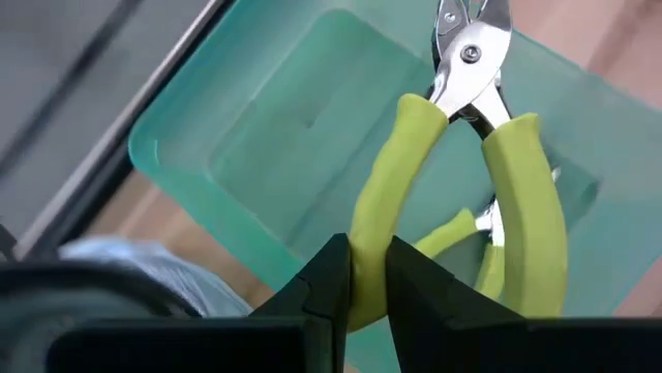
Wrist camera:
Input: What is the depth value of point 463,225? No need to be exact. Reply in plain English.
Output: Around 0.21 metres.
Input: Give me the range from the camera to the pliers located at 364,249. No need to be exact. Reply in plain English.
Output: 0.09 metres, roughly.
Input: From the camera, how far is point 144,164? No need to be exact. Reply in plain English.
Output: Approximately 0.20 metres.
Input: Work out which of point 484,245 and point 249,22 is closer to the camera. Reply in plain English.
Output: Point 484,245, I think.
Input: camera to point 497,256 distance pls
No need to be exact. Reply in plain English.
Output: About 0.20 metres from the camera.
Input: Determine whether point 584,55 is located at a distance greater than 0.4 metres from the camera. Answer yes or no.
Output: No
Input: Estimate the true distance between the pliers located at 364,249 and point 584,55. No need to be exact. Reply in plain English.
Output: Estimated: 0.23 metres.
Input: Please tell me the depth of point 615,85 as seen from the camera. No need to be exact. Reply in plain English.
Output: Point 615,85 sits about 0.22 metres away.
